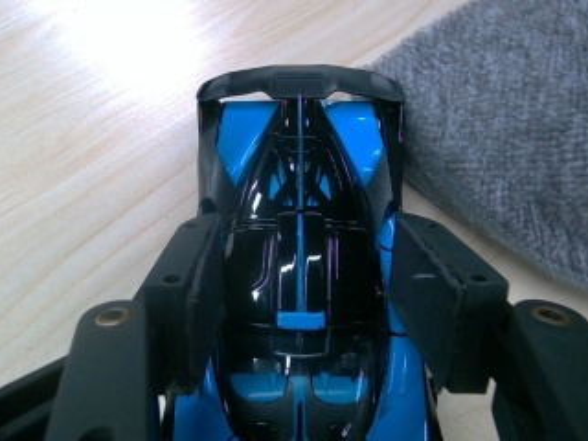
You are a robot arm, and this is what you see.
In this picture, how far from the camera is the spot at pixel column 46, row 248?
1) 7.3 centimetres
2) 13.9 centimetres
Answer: 2
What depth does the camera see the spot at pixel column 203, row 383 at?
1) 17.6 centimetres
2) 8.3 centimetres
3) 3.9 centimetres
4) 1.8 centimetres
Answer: 2
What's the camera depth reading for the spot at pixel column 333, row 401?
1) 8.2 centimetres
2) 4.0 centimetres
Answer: 1
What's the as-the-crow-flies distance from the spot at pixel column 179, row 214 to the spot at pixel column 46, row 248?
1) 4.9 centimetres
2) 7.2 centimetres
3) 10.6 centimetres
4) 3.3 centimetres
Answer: 1
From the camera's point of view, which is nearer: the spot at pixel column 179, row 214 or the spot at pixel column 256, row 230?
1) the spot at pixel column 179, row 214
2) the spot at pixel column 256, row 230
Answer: 2
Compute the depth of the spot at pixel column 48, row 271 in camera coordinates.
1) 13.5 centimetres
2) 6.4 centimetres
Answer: 1
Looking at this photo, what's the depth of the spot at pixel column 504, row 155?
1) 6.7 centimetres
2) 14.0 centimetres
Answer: 2
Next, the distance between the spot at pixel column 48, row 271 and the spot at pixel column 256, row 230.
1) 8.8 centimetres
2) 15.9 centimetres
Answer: 1
